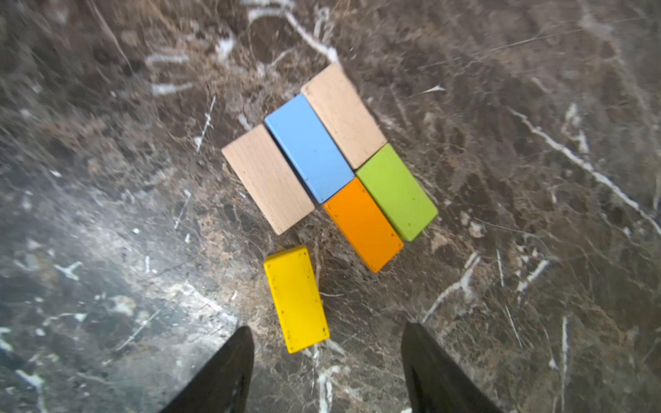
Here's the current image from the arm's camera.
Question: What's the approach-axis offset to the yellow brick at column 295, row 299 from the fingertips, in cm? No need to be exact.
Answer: roughly 5cm

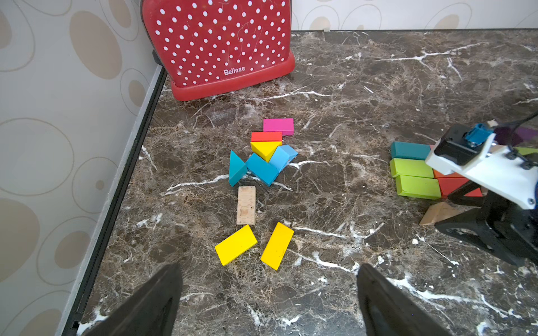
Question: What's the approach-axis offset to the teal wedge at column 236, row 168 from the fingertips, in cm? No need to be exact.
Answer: roughly 23cm

